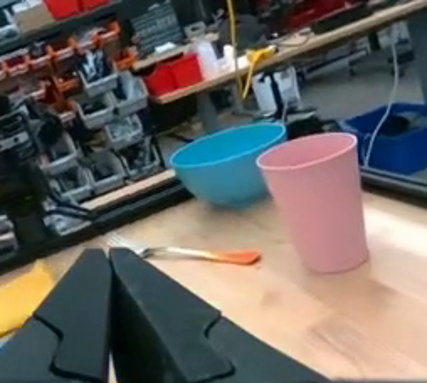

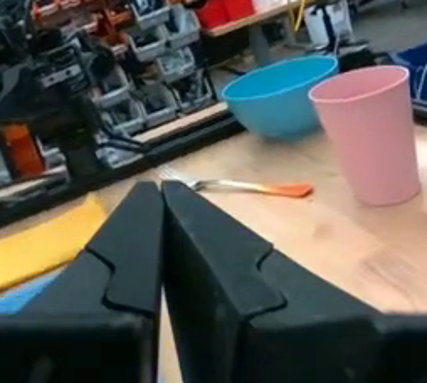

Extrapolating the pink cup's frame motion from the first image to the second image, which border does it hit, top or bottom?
Top.

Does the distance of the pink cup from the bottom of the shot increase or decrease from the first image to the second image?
Increase.

